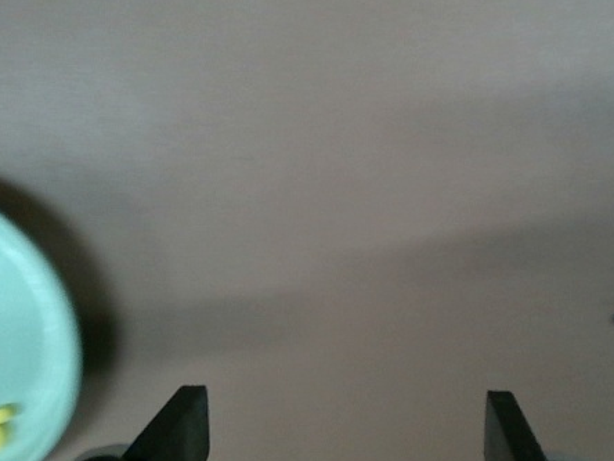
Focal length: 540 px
- Sideways adjustment for the green plate near <6, 399>, in centimeters?
- Left: 21.4 cm.
- How far forward is the green plate near <6, 399>, measured from the fingertips along where the gripper points, in centimeters?
- 14.9 cm.
